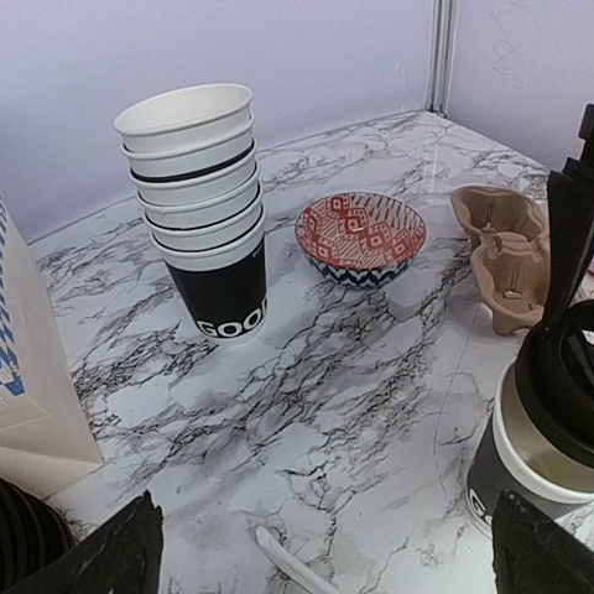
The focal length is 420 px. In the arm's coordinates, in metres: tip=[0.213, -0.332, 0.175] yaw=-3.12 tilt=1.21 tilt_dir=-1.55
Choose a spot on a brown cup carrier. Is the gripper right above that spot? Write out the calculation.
Brown cup carrier: pixel (505, 209)
Going straight down, the gripper lands at: (327, 590)
Gap right in the image ≈ 0.210 m
Gap up in the image ≈ 0.361 m
Image right, in the arm's axes = (cos(yaw), sin(yaw)) = (cos(-3.12), sin(-3.12)) = (-1.000, -0.022)
Image up, in the arm's axes = (-sin(yaw), cos(yaw)) = (0.022, -1.000)
Move = gap right × image right + gap up × image up = 0.210 × (-1.000, -0.022) + 0.361 × (0.022, -1.000) = (-0.202, -0.366) m
Goal = tip + move = (0.213, -0.332) + (-0.202, -0.366) = (0.011, -0.698) m
Length of the move = √((-0.202)² + (-0.366)²) = 0.418 m
Lined up (within 0.02 m)? 0.418 ≥ 0.02, so no
